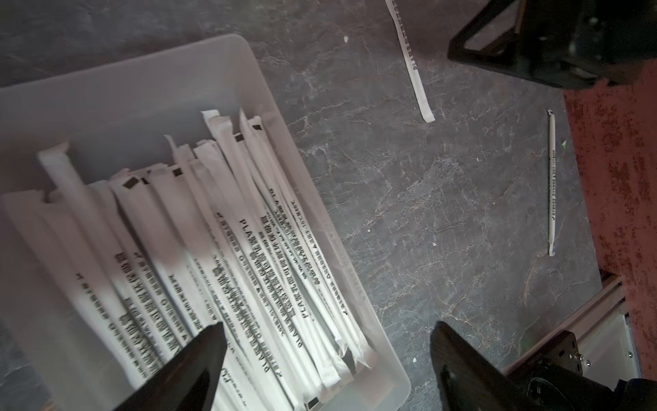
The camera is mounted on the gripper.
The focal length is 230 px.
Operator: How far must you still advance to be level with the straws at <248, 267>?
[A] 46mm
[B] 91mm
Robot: B
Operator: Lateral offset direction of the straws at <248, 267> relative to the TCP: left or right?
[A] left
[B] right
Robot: A
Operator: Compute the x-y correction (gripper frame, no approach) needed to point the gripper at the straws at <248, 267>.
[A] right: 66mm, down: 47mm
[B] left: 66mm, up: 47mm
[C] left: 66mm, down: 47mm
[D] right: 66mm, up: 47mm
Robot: C
